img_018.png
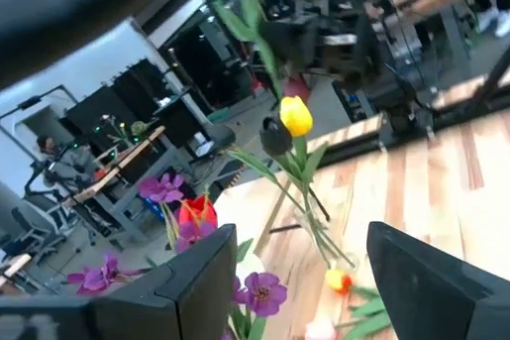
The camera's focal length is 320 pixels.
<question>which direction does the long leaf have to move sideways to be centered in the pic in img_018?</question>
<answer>left</answer>
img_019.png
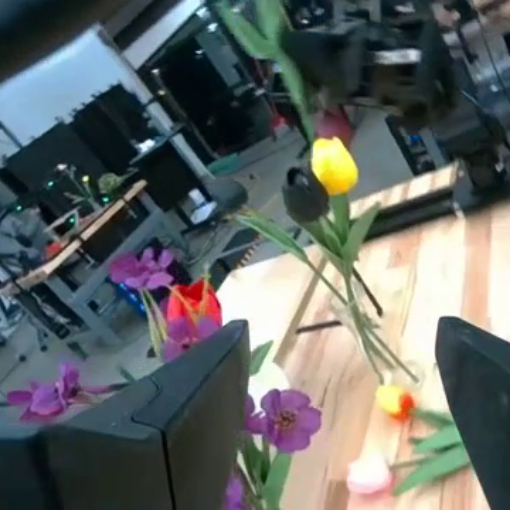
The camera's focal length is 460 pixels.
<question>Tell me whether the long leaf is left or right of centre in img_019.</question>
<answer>right</answer>
